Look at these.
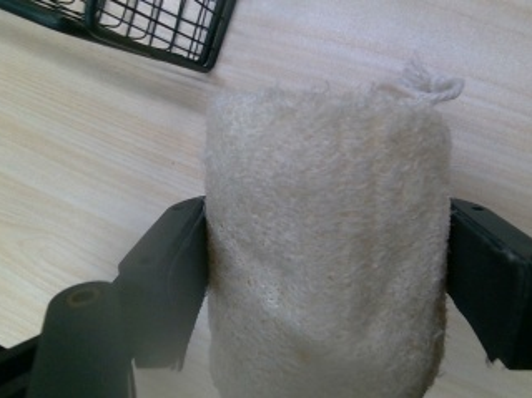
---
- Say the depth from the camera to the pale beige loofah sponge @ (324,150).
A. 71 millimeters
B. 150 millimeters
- A
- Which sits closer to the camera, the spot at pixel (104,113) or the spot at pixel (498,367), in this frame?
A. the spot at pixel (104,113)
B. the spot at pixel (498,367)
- B
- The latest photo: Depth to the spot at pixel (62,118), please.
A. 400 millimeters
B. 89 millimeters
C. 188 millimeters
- C
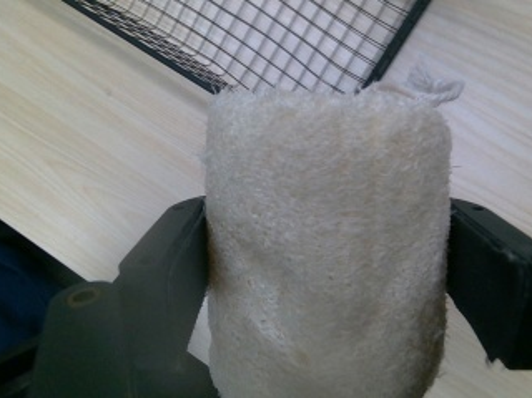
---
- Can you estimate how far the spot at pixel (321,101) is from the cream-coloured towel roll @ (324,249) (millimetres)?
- 30 millimeters
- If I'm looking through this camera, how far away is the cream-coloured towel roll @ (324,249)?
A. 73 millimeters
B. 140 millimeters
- A
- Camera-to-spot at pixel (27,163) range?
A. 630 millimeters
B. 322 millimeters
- B
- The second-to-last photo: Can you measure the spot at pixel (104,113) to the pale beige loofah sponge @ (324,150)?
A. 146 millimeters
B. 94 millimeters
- A
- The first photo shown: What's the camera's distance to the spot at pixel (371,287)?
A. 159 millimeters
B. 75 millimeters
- B
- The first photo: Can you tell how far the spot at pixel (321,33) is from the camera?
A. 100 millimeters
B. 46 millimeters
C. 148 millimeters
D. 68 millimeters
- C
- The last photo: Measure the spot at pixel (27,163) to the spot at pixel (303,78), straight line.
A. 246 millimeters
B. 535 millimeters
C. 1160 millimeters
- A
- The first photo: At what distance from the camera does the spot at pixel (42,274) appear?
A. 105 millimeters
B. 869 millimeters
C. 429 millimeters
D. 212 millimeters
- D
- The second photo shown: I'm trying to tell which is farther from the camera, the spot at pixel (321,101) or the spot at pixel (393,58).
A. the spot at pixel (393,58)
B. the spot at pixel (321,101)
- A
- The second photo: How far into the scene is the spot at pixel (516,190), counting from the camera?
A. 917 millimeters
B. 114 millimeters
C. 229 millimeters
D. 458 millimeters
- C
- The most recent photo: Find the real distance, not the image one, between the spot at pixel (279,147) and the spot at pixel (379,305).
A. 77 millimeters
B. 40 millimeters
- B
